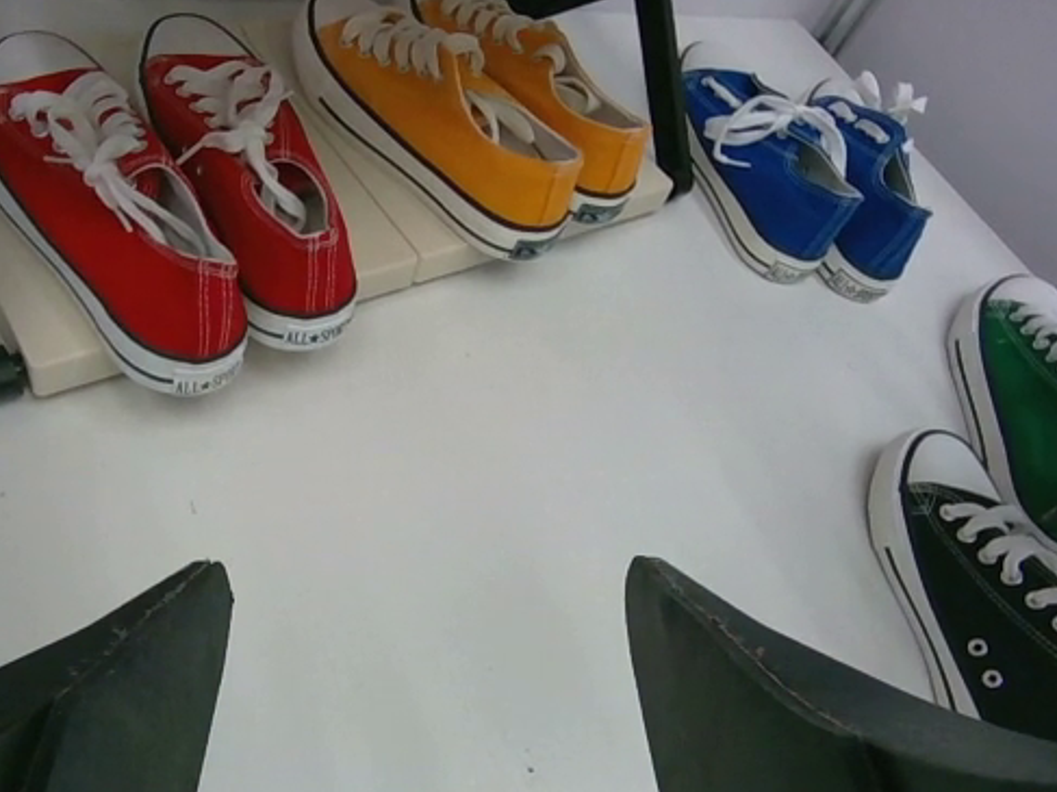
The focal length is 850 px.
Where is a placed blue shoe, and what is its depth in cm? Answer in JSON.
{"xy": [877, 241], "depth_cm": 60.8}
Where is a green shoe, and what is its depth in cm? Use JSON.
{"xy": [1023, 352], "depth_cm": 58.4}
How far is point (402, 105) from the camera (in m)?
0.515
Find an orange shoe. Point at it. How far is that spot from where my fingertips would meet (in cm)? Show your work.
Where the fingertips would meet: pixel (424, 581), depth ≈ 14.9 cm
Orange shoe: pixel (404, 85), depth ≈ 51.6 cm
Ahead = object depth − fingertip depth = 51.6 − 14.9 = 36.7 cm
Right of the fingertips ≈ -1.0 cm
Down from the fingertips ≈ -25.5 cm
Distance = √(ahead² + right² + down²) = √(36.7² + (-1.0)² + (-25.5)²) = 44.7 cm
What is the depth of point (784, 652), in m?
0.098
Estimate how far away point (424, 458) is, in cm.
46.1
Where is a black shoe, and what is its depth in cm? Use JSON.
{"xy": [1008, 632], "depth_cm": 43.4}
